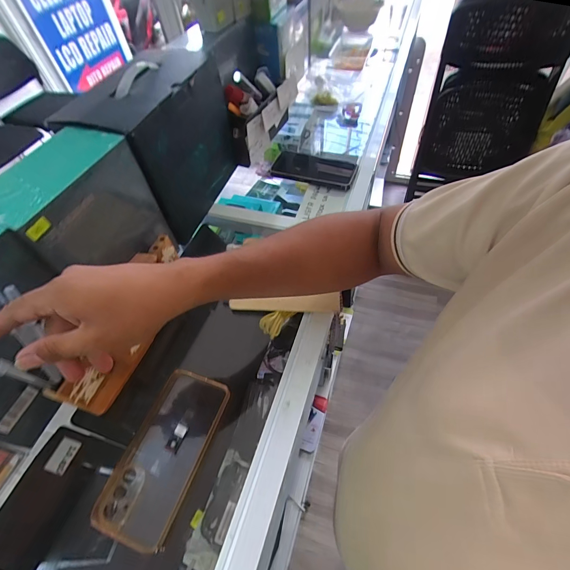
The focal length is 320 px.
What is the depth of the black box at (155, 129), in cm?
50.9
